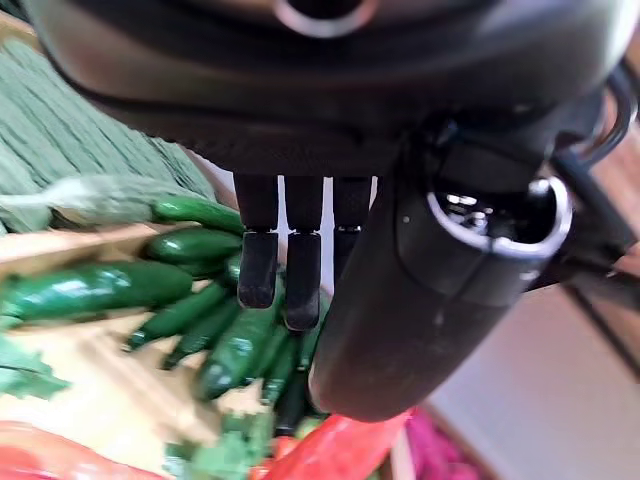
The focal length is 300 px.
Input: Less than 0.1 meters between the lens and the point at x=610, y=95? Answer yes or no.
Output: no
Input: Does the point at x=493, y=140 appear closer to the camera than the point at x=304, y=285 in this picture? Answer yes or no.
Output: yes
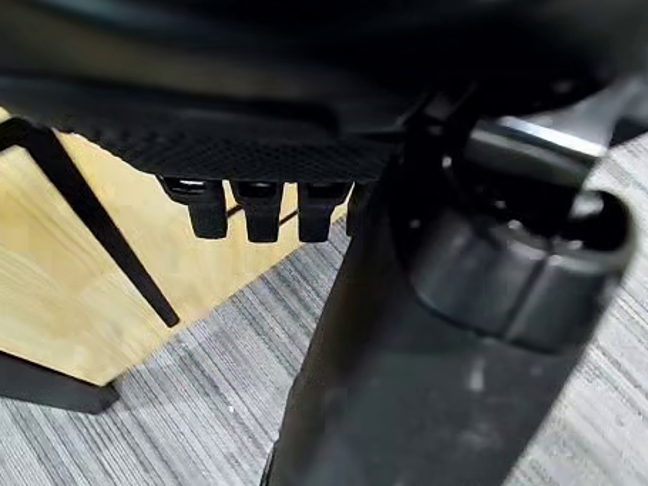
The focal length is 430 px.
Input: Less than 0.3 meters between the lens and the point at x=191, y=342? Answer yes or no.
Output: no
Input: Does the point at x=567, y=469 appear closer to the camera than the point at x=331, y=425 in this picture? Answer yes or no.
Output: no
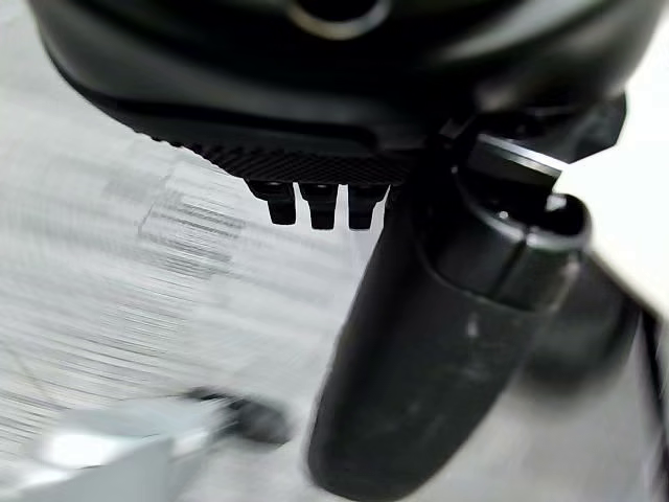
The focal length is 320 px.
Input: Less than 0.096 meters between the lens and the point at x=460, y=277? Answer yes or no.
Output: yes
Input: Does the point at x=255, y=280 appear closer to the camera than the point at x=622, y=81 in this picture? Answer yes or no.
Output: no
